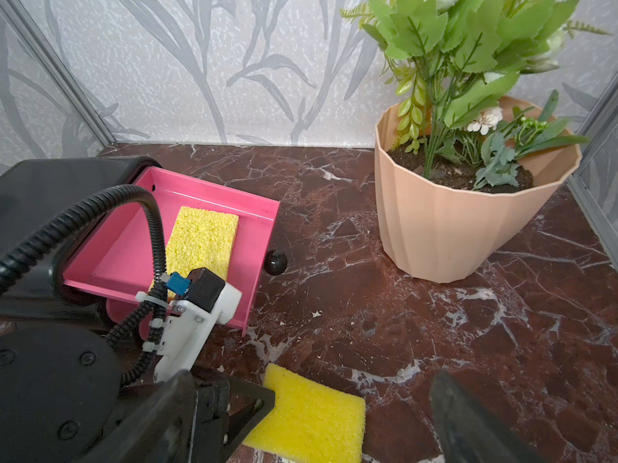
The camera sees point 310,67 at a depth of 0.557 m.
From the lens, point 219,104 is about 0.659 m away.
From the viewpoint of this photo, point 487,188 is 0.310 m away.
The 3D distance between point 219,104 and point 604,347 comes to 0.800 m.
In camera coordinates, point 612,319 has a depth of 0.325 m.
